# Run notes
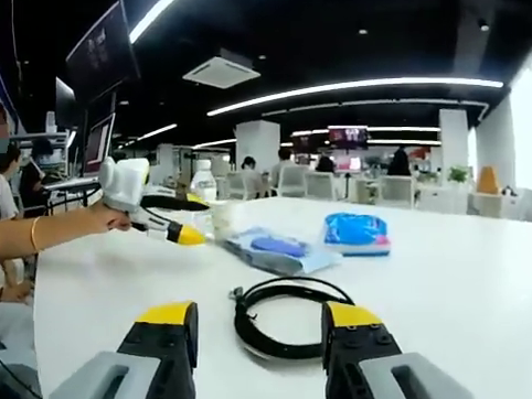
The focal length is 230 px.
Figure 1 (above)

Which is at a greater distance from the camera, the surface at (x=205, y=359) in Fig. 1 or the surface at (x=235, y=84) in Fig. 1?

surface at (x=235, y=84) in Fig. 1

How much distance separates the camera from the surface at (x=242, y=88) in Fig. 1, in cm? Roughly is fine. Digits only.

456

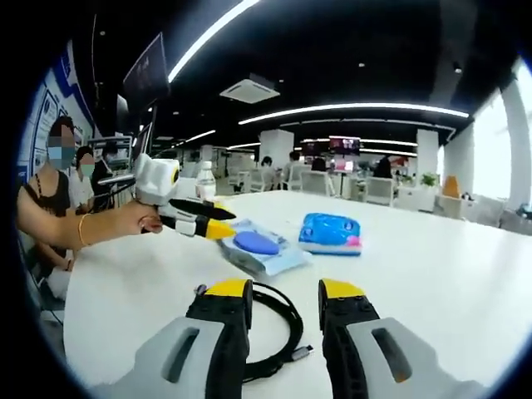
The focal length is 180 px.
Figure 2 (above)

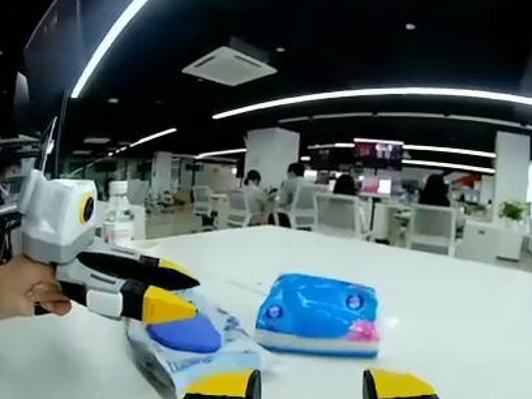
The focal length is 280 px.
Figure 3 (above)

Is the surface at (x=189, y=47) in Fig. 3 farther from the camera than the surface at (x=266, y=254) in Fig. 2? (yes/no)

yes

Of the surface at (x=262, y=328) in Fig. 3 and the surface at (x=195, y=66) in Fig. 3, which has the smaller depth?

surface at (x=262, y=328) in Fig. 3

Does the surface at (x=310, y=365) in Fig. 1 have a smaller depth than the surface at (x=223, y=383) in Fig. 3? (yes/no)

no

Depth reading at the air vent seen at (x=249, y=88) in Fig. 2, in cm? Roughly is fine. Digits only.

311

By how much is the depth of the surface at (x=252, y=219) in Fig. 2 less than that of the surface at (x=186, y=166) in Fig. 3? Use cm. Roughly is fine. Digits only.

496

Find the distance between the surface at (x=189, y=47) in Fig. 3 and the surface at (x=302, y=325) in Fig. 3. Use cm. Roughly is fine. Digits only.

383

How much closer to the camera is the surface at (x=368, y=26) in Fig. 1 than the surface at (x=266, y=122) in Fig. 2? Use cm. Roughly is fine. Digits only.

300

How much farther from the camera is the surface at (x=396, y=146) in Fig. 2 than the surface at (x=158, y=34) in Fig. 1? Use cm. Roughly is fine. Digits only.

220

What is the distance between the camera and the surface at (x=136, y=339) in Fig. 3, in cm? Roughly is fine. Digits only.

23

